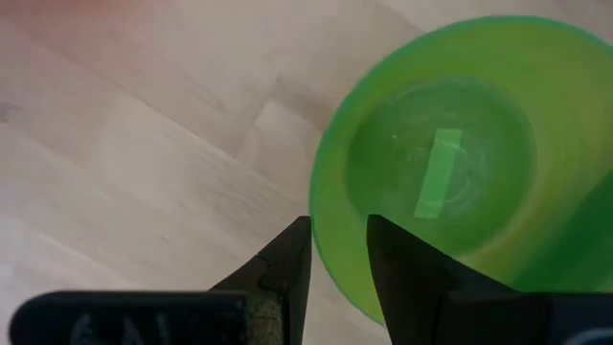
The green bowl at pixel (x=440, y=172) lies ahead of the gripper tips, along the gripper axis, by 3.8 cm.
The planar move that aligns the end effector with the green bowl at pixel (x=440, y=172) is 5.0 cm right and 0.6 cm up.
